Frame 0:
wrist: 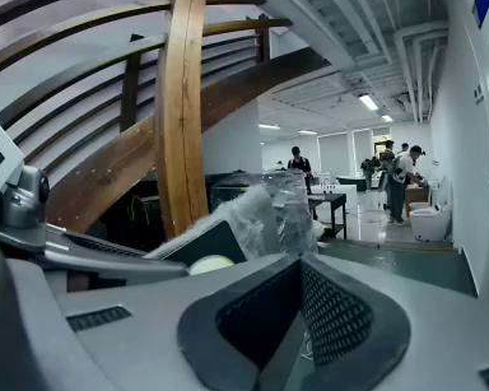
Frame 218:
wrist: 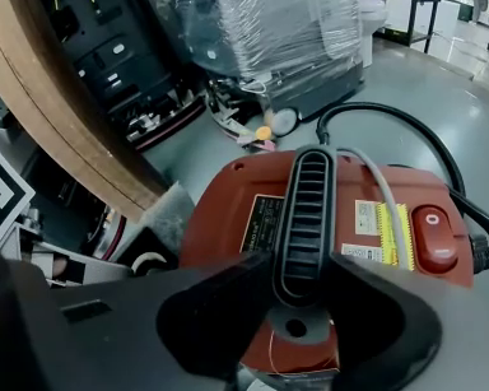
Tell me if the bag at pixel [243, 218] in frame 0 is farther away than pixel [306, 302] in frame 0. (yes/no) yes
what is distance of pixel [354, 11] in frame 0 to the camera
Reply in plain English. The scene depth at pixel [354, 11] in frame 0 is 34.9 inches.
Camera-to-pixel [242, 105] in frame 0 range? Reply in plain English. The distance from the camera to pixel [242, 105] in frame 0 is 41.5 inches.
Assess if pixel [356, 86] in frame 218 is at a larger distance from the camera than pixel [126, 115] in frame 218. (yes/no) no
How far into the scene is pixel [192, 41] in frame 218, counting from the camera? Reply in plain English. Relative to the camera, pixel [192, 41] in frame 218 sits at a depth of 25.3 inches.
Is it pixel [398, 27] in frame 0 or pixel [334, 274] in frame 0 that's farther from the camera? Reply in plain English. Of pixel [398, 27] in frame 0 and pixel [334, 274] in frame 0, the one farther from the camera is pixel [398, 27] in frame 0.
